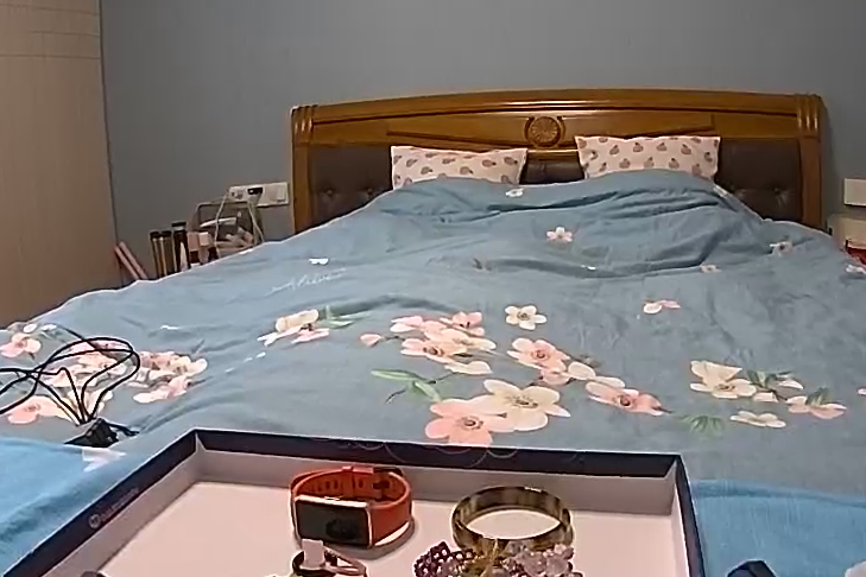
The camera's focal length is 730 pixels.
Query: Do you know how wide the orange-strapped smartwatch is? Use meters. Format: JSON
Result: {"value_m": 0.062}
